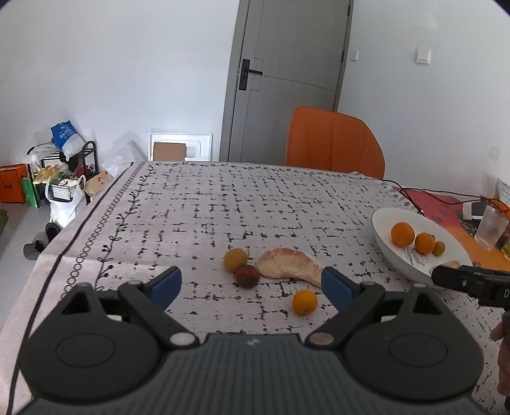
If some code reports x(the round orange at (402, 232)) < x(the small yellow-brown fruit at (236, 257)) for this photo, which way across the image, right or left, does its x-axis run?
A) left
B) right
A)
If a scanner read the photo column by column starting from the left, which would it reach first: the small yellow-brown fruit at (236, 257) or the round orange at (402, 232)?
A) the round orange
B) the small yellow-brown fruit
B)
